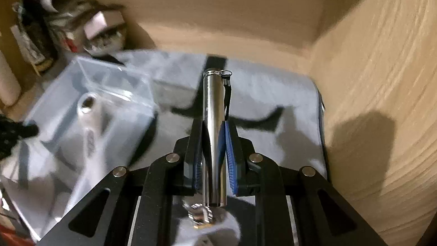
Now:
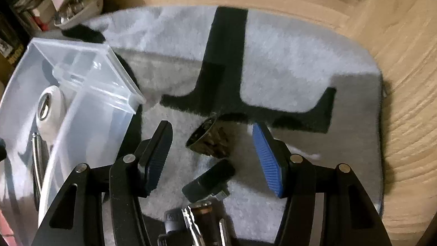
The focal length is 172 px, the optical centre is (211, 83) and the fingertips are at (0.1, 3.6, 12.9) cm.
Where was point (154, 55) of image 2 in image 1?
[165, 83]
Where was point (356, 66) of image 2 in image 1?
[299, 92]
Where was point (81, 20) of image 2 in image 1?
[109, 51]
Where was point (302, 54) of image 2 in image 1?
[259, 85]
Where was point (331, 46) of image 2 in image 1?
[281, 79]
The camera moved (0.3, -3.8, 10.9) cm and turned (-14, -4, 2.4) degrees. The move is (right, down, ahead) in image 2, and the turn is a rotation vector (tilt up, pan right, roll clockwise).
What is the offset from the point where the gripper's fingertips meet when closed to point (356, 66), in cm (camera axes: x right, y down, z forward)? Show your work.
In image 1: (299, 92)
Lens distortion: too large to triangulate
Depth by eye ≈ 14.2 cm
Right of the camera ≈ 16.5 cm
Down from the camera ≈ -1.9 cm
Offset = (right, down, depth) - fingertips = (16.5, -1.9, 14.2) - (0.1, 3.6, 12.9) = (16.4, -5.5, 1.3) cm
If I closed now, would that point be between the fingertips? no
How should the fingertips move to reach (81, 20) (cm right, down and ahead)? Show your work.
In image 1: (109, 51)
Lens distortion: too large to triangulate
Depth by eye ≈ 20.6 cm
Right of the camera ≈ -20.8 cm
Down from the camera ≈ -10.1 cm
Offset = (right, down, depth) - fingertips = (-20.8, -10.1, 20.6) - (0.1, 3.6, 12.9) = (-20.9, -13.7, 7.7) cm
If I closed now, would that point be between the fingertips? no
